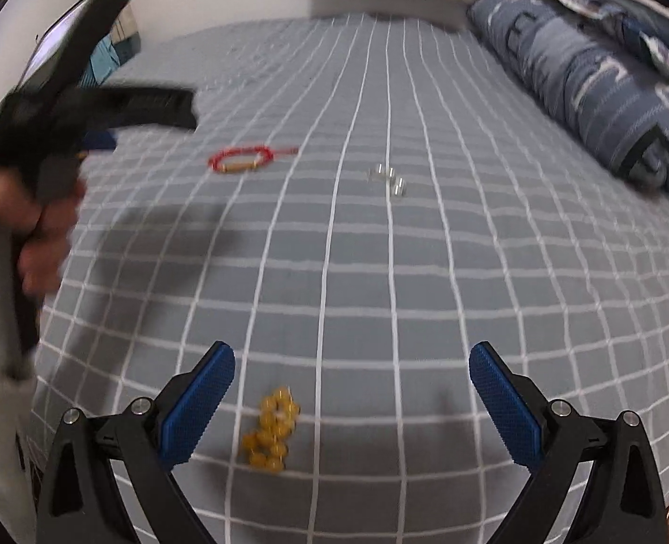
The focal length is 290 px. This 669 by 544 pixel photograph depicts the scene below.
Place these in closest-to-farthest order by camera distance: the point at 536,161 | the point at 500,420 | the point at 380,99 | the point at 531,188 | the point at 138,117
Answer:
the point at 500,420
the point at 138,117
the point at 531,188
the point at 536,161
the point at 380,99

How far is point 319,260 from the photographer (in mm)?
223

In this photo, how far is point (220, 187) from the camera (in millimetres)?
279

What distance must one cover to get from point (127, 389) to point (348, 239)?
0.693 ft

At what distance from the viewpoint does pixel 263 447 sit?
14.3cm

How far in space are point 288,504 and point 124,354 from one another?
161mm

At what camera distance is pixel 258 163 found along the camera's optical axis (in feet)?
0.97

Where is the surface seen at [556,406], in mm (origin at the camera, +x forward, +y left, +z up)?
(59, -62, -39)

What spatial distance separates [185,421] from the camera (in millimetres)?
68

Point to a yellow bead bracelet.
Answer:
(272, 428)

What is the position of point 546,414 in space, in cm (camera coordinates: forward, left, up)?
(5.8, -5.8, -4.1)

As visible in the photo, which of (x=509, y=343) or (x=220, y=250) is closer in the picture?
(x=509, y=343)

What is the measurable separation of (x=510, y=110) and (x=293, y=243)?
0.52m

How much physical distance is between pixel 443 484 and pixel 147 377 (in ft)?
0.67

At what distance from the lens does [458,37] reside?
67.5cm

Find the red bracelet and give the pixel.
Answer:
(243, 159)

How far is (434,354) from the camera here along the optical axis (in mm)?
179

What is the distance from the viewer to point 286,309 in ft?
0.66

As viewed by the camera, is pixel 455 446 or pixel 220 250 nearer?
pixel 455 446
